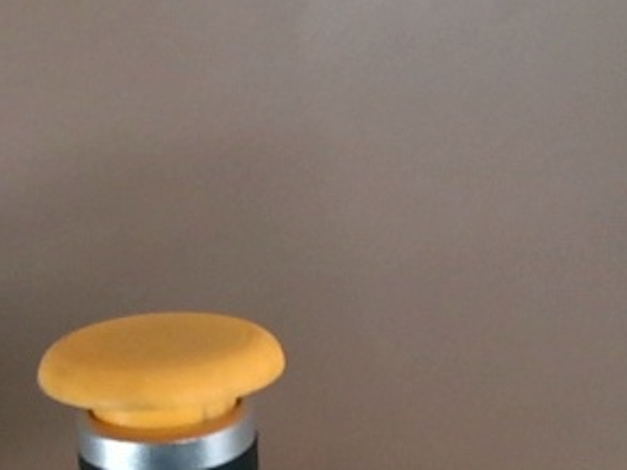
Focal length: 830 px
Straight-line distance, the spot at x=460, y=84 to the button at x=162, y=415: fourteen inches.
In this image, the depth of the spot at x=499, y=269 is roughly nineteen inches.
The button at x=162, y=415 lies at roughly five inches from the camera.
